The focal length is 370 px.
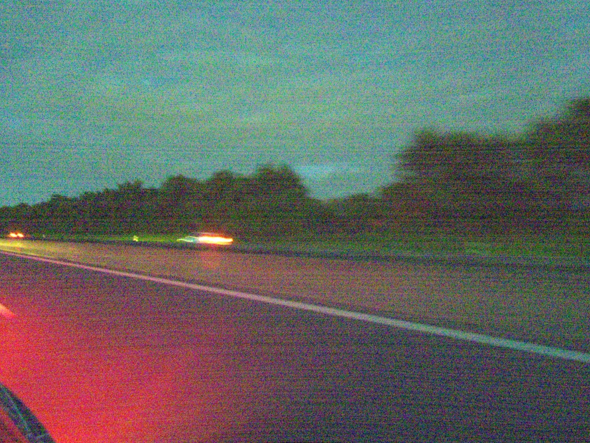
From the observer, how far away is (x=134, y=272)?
40.5 ft

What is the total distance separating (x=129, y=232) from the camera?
6916 centimetres

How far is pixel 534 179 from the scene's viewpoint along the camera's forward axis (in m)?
24.7

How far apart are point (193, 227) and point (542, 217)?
4385cm

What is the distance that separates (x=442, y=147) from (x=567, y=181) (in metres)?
9.26

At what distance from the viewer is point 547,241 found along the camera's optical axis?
956 inches

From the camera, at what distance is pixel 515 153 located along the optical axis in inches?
1001

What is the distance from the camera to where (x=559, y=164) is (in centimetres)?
2364

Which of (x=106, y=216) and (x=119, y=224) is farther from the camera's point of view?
(x=106, y=216)

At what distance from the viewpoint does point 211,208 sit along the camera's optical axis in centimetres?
5430

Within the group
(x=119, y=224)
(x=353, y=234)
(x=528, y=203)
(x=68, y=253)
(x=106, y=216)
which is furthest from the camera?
(x=106, y=216)

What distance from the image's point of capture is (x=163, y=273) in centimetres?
1123

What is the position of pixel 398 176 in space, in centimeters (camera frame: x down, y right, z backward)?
(-379, 909, -3192)

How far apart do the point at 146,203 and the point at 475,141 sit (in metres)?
55.6

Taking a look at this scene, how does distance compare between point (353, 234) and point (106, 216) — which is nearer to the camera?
point (353, 234)

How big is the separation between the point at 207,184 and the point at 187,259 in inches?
1553

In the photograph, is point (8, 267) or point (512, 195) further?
point (512, 195)

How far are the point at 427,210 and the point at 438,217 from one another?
41.3 inches

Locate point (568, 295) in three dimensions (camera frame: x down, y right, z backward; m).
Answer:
(0.91, 3.45, -4.56)

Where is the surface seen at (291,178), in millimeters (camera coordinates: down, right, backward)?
(-4759, -326, -42058)

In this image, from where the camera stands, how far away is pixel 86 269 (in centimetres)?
1373

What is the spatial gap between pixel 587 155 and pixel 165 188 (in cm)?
5484

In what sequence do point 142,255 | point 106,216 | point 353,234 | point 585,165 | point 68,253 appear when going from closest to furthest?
point 142,255, point 68,253, point 585,165, point 353,234, point 106,216
